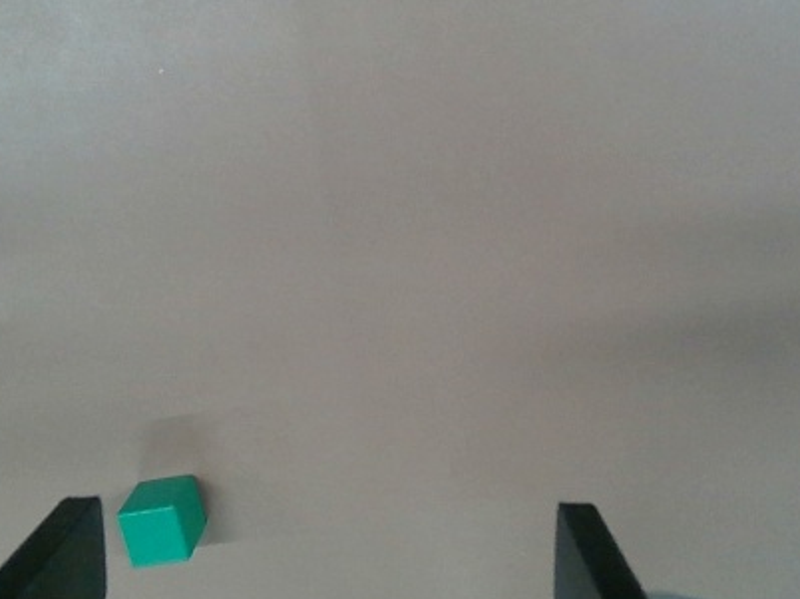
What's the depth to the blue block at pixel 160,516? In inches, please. It's 23.5 in away.
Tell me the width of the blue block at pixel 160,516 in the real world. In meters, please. Approximately 0.065 m.
